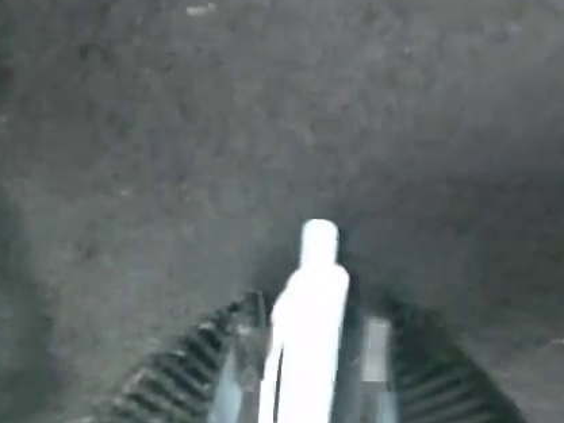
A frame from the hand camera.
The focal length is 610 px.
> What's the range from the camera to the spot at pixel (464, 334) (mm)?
117 millimeters or so.
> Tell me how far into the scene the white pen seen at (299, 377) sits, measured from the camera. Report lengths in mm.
Approximately 121 millimeters.
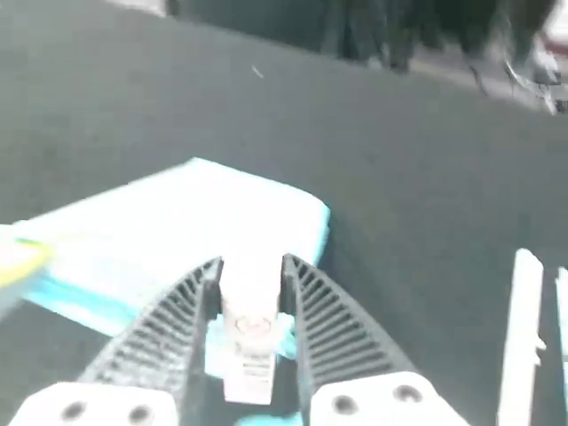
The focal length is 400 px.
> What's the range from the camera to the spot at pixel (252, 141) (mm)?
388 millimeters or so.
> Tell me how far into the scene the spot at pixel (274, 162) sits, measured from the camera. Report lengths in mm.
Approximately 373 millimeters.
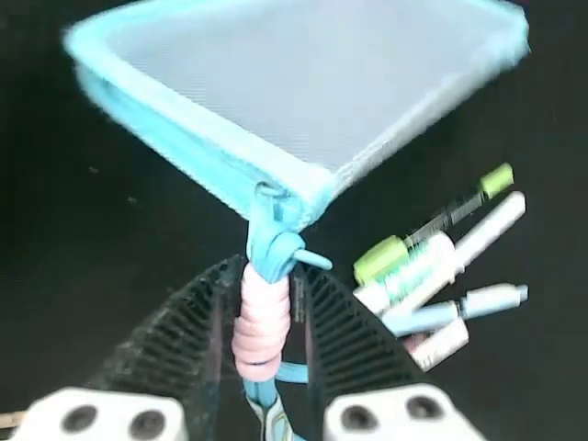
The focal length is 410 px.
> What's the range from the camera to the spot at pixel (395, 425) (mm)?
73 millimeters or so.
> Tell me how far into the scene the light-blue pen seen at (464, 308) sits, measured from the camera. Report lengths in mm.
Approximately 309 millimeters.
